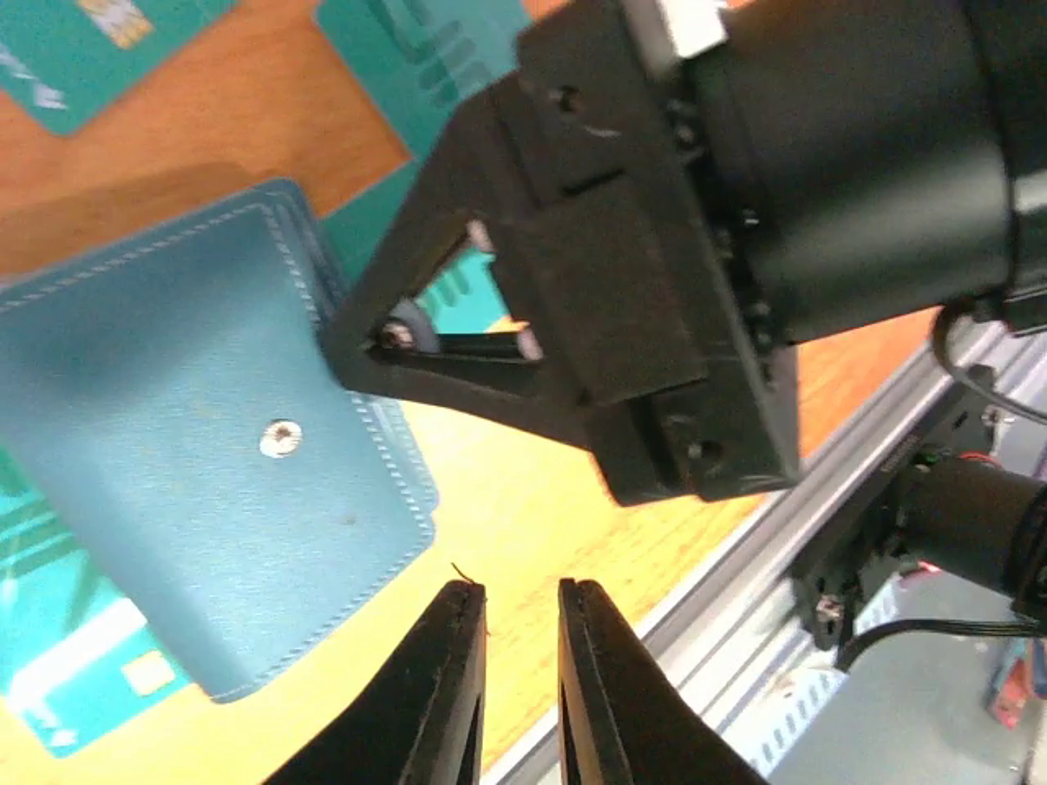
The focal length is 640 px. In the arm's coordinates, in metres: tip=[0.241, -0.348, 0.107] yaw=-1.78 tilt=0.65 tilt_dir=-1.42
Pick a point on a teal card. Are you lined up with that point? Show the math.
Teal card: pixel (71, 53)
Spot straight below the gripper: (338, 460)
Error right in the picture ~ -0.044 m
Error up in the picture ~ 0.090 m
Picture right, in the arm's axes = (cos(yaw), sin(yaw)) = (cos(-1.78), sin(-1.78)) = (-0.208, -0.978)
Picture up, in the arm's axes = (-sin(yaw), cos(yaw)) = (0.978, -0.208)
Move = error right * picture right + error up * picture up = -0.044 * (-0.208, -0.978) + 0.090 * (0.978, -0.208) = (0.097, 0.024) m
New position = tip + move = (0.241, -0.348) + (0.097, 0.024) = (0.338, -0.324) m
Distance to move = sqrt(0.097**2 + 0.024**2) = 0.100 m
Lined up (within 0.02 m)? 0.100 >= 0.02, so no
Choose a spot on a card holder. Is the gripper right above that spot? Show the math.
Card holder: pixel (157, 355)
Spot straight below the gripper: (338, 460)
Error right in the picture ~ -0.036 m
Error up in the picture ~ 0.030 m
Picture right, in the arm's axes = (cos(yaw), sin(yaw)) = (cos(-1.78), sin(-1.78)) = (-0.208, -0.978)
Picture up, in the arm's axes = (-sin(yaw), cos(yaw)) = (0.978, -0.208)
Move = error right * picture right + error up * picture up = -0.036 * (-0.208, -0.978) + 0.030 * (0.978, -0.208) = (0.037, 0.029) m
New position = tip + move = (0.241, -0.348) + (0.037, 0.029) = (0.278, -0.319) m
Distance to move = sqrt(0.037**2 + 0.029**2) = 0.047 m
Lined up (within 0.02 m)? 0.047 >= 0.02, so no
